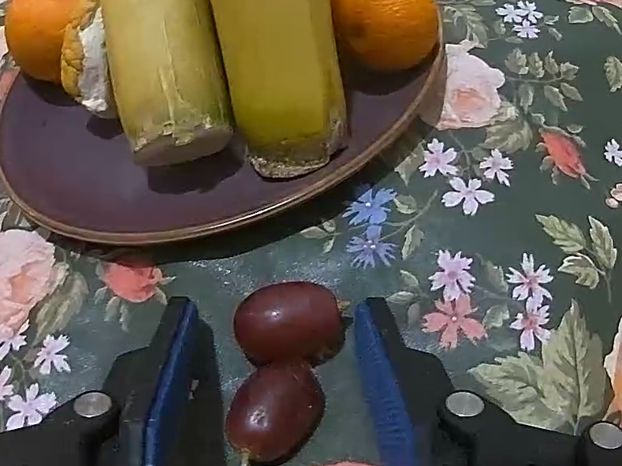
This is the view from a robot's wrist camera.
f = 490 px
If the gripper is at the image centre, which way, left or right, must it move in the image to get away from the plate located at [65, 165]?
right

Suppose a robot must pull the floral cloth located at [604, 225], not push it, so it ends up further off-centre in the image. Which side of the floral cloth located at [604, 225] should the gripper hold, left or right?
right

